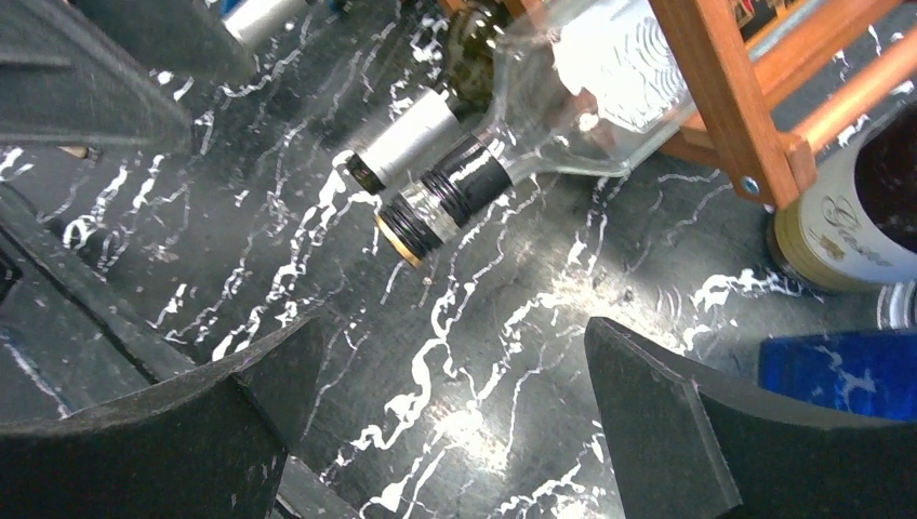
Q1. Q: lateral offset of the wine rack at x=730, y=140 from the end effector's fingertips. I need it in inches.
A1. 3.7 right

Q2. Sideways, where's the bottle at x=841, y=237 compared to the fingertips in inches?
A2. 7.4 right

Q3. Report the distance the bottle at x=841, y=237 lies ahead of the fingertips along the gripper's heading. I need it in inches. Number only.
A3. 2.7

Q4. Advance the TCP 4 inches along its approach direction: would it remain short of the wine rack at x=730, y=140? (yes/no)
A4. No.

